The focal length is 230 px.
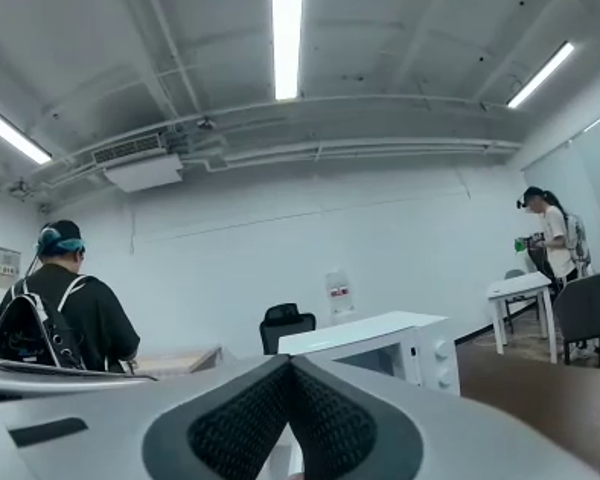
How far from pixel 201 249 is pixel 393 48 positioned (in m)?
3.49

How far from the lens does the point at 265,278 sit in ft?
8.75

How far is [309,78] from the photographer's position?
2.65 m

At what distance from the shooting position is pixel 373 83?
2848 mm

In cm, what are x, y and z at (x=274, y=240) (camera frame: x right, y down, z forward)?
(-30.8, -0.1, 279.6)

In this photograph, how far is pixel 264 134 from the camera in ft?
9.15

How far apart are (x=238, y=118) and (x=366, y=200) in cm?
194.5

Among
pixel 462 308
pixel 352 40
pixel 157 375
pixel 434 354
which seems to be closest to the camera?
pixel 434 354

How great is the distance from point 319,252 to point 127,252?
254.4 centimetres

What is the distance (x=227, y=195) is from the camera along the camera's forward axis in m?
2.92

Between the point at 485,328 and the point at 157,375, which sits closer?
the point at 157,375

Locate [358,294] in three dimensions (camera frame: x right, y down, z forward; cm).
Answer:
(70.3, 65.4, 266.1)

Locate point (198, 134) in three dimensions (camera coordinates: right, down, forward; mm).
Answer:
(-1194, -1257, 2475)

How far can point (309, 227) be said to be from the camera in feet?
9.38

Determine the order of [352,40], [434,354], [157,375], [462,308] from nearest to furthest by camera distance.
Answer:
[434,354], [157,375], [352,40], [462,308]

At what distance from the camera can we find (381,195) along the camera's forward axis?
304.1 cm

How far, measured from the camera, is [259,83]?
2.42 meters

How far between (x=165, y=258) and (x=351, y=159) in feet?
9.34

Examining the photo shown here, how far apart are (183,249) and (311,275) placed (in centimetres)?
163.1

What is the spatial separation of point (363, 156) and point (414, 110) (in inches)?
44.12

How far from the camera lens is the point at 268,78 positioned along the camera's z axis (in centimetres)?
238.7

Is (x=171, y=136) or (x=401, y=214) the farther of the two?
(x=401, y=214)
